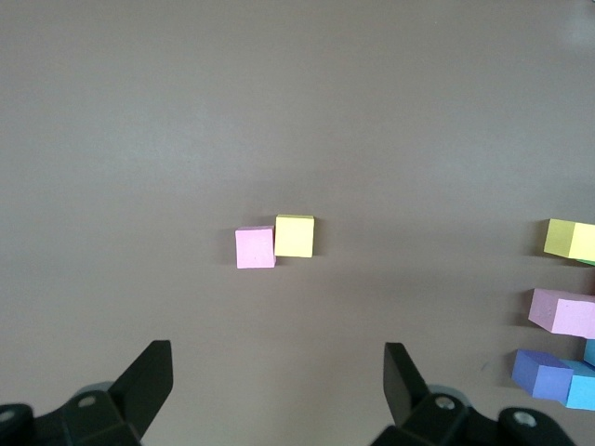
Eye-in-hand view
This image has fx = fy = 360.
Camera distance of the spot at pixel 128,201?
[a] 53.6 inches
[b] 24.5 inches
b
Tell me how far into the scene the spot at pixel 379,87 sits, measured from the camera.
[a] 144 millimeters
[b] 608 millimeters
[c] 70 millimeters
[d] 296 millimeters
b
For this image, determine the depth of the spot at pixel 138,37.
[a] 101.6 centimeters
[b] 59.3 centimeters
b
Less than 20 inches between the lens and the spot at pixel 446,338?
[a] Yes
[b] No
b
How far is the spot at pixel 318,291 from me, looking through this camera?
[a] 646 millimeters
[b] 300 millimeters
a
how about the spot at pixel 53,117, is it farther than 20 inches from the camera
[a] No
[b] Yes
b
